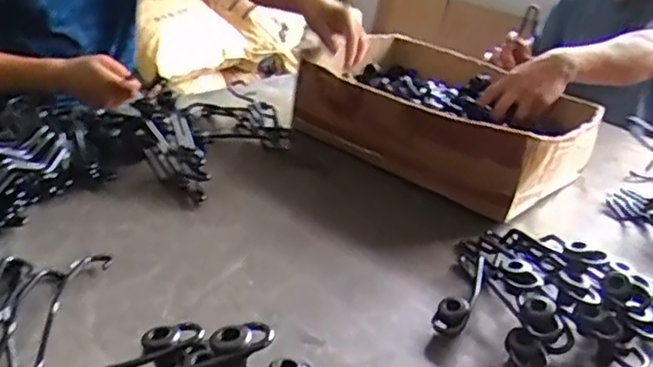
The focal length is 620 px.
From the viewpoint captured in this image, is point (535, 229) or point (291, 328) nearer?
point (291, 328)

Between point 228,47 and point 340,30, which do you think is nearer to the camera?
point 340,30

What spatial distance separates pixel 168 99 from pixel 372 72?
0.402m

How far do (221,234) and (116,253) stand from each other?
124 mm

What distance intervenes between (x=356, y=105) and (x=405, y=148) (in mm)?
99

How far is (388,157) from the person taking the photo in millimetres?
955

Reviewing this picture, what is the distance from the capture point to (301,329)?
636 millimetres

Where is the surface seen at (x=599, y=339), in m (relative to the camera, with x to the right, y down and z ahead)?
(0.278, 0.158, 0.628)

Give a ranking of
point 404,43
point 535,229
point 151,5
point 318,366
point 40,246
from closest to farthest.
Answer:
1. point 318,366
2. point 40,246
3. point 535,229
4. point 404,43
5. point 151,5

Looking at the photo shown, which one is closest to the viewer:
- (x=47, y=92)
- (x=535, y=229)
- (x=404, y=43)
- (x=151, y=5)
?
(x=535, y=229)

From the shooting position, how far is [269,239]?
0.742m

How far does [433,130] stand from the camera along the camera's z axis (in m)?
0.863

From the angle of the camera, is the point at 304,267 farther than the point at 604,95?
No

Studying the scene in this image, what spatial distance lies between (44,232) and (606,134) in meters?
1.031

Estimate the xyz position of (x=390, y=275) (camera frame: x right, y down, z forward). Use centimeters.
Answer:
(7.7, 11.0, 74.0)

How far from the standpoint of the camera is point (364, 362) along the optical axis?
1.995 feet

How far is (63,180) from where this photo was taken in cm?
78.1

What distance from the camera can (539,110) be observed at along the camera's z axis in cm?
107.7

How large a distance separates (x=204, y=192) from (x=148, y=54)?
1348 millimetres

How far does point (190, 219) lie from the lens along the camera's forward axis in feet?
2.581

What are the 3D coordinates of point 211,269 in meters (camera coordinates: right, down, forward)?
(-0.130, 0.097, 0.701)

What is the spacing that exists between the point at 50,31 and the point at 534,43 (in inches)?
38.10

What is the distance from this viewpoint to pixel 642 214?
3.032 feet
